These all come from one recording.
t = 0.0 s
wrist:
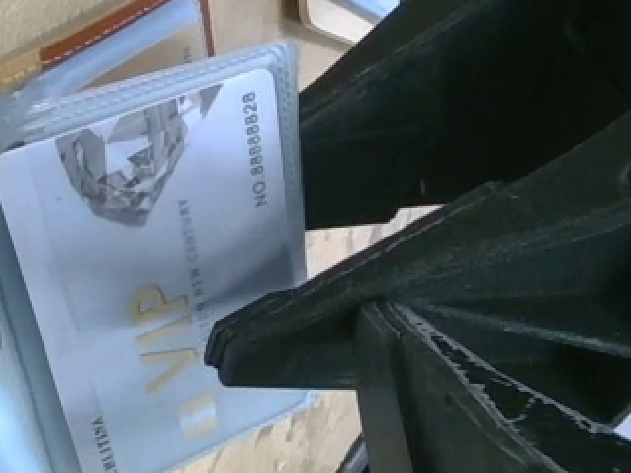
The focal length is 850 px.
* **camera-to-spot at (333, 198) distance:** 18.8 centimetres
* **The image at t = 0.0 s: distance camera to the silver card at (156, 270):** 16.1 centimetres
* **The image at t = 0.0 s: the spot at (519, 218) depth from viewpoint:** 14.3 centimetres
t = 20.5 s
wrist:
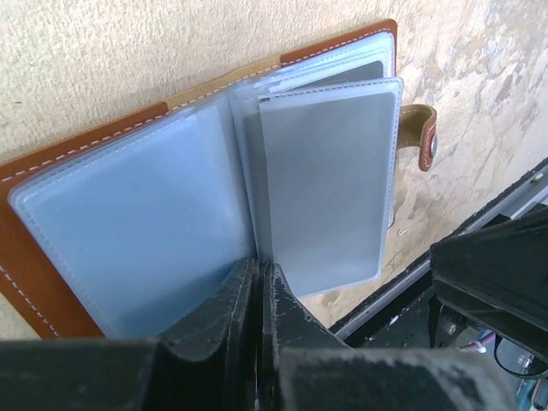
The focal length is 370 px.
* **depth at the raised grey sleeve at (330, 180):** 13.6 centimetres
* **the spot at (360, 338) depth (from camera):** 24.1 centimetres
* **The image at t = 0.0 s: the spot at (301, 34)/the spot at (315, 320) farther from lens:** the spot at (301, 34)
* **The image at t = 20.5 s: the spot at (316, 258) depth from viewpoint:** 15.1 centimetres
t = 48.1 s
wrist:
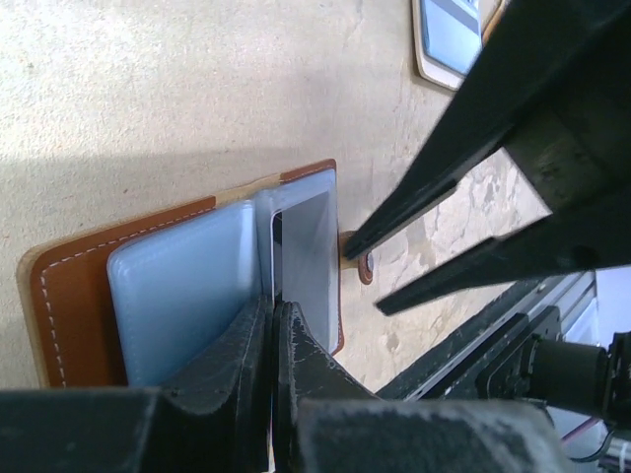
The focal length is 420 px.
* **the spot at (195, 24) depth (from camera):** 17.3 centimetres
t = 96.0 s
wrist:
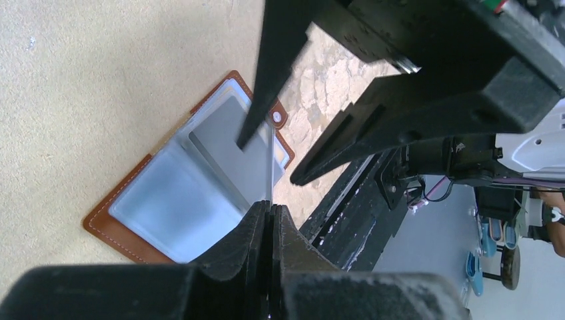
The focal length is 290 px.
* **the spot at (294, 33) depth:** 9.8 centimetres
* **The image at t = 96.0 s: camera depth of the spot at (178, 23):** 21.0 centimetres
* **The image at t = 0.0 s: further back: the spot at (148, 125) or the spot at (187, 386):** the spot at (187, 386)
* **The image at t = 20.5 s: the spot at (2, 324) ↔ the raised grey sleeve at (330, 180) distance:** 11.1 centimetres
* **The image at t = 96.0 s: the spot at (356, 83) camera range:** 37.8 centimetres
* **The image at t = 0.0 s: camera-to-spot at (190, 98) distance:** 14.9 centimetres
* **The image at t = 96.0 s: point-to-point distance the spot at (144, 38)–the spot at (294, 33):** 14.4 centimetres
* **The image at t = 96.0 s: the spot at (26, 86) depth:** 15.2 centimetres
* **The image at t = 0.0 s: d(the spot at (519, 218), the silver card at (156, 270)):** 6.6 centimetres
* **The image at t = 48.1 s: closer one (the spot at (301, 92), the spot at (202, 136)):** the spot at (202, 136)
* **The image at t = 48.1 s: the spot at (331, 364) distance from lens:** 8.8 centimetres
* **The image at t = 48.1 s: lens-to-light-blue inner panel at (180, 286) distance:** 10.2 centimetres
